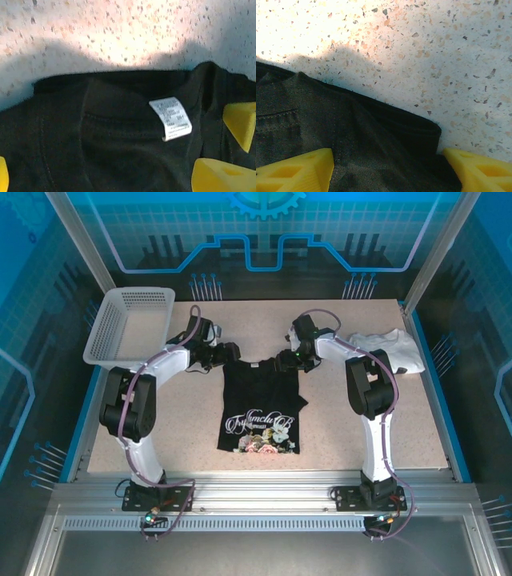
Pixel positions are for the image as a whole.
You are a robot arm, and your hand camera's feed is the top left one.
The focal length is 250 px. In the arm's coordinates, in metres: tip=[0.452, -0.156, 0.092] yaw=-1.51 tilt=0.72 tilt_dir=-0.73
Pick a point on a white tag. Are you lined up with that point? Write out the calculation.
White tag: pixel (170, 117)
Spot straight below the gripper: (50, 142)
Gap right in the picture: about 0.079 m
Gap up in the picture: about 0.009 m
Picture right, in the arm's axes = (cos(yaw), sin(yaw)) = (cos(-1.51), sin(-1.51)) = (0.061, -0.998)
Picture up, in the arm's axes = (-sin(yaw), cos(yaw)) = (0.998, 0.061)
Move = gap right * picture right + gap up * picture up = 0.079 * (0.061, -0.998) + 0.009 * (0.998, 0.061) = (0.014, -0.078) m
New position = tip + move = (0.452, -0.156) + (0.014, -0.078) = (0.466, -0.234) m
Length of the move = sqrt(0.014^2 + (-0.078)^2) = 0.079 m
Lined up (within 0.02 m)? 0.079 >= 0.02, so no
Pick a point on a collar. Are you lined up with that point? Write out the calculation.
Collar: pixel (125, 126)
Spot straight below the gripper: (50, 142)
Gap right in the picture: about 0.045 m
Gap up in the picture: about 0.005 m
Picture right, in the arm's axes = (cos(yaw), sin(yaw)) = (cos(-1.51), sin(-1.51)) = (0.061, -0.998)
Picture up, in the arm's axes = (-sin(yaw), cos(yaw)) = (0.998, 0.061)
Move = gap right * picture right + gap up * picture up = 0.045 * (0.061, -0.998) + 0.005 * (0.998, 0.061) = (0.008, -0.045) m
New position = tip + move = (0.452, -0.156) + (0.008, -0.045) = (0.460, -0.201) m
Length of the move = sqrt(0.008^2 + (-0.045)^2) = 0.046 m
Lined up (within 0.02 m)? 0.046 >= 0.02, so no
